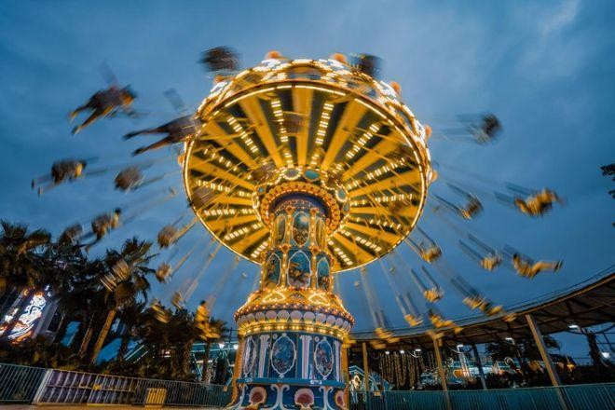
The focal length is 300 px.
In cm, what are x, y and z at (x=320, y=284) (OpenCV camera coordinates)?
(42, 266, 1018)

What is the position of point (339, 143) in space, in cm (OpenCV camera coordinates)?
(118, -227, 1115)

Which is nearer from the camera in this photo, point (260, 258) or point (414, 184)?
point (414, 184)

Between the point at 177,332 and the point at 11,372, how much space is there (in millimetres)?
13403

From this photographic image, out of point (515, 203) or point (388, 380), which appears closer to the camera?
point (515, 203)

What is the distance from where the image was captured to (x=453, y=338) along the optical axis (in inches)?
912

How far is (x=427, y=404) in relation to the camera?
16.2m

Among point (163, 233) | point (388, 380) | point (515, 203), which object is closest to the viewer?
point (515, 203)

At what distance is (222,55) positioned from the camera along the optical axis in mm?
8984

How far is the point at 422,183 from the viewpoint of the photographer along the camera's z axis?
11.0 metres

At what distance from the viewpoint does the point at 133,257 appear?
20.0 m

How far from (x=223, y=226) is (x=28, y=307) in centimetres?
2798

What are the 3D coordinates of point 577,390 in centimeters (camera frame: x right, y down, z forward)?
(980, 676, 1106)

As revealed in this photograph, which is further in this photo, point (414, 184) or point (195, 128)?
point (414, 184)

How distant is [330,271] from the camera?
10.8 metres

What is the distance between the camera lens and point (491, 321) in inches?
693

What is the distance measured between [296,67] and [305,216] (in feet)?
16.6

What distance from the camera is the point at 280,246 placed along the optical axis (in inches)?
414

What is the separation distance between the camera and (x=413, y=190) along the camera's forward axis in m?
12.0

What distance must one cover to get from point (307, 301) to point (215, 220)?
700 cm

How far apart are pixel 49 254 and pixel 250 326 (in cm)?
2687

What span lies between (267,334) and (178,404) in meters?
12.9

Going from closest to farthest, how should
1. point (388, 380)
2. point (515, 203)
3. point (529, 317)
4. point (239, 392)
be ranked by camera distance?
point (239, 392) → point (515, 203) → point (529, 317) → point (388, 380)
